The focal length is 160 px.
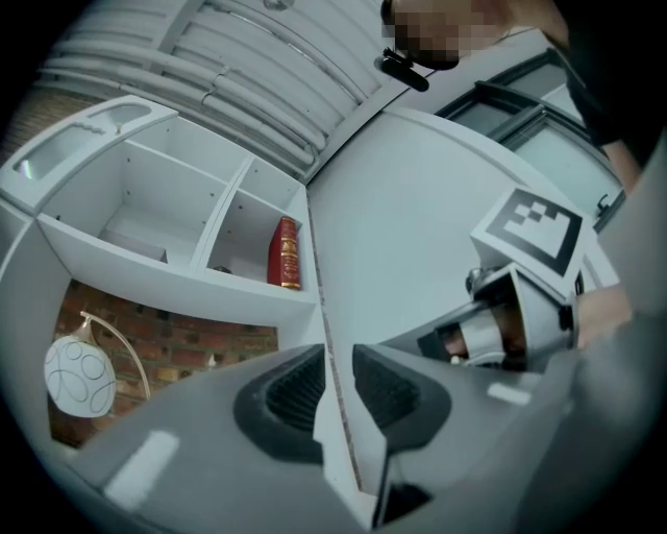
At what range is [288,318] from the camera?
475 millimetres

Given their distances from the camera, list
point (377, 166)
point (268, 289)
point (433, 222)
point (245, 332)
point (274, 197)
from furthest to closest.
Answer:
point (377, 166) > point (274, 197) > point (433, 222) > point (245, 332) > point (268, 289)

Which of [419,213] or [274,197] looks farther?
[274,197]

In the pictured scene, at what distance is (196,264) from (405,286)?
639 millimetres

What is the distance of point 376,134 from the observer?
1.01 m

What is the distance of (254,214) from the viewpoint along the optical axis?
488mm

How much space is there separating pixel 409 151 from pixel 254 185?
33.95 inches

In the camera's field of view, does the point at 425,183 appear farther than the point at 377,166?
No

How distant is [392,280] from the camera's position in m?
0.63

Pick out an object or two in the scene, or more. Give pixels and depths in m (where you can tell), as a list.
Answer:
- white globe (78,379)
- red book (283,253): 0.423 m

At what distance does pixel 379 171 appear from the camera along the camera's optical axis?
86.6 centimetres

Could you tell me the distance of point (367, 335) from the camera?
633 mm

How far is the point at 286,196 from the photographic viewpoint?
2.501ft

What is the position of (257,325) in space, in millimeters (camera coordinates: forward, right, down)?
(541, -302, 228)

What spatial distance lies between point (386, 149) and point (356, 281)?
890 mm

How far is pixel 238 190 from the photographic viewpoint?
0.41 m

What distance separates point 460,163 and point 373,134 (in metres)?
0.85

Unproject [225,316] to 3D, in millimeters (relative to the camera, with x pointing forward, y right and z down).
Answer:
(386, -321, 145)
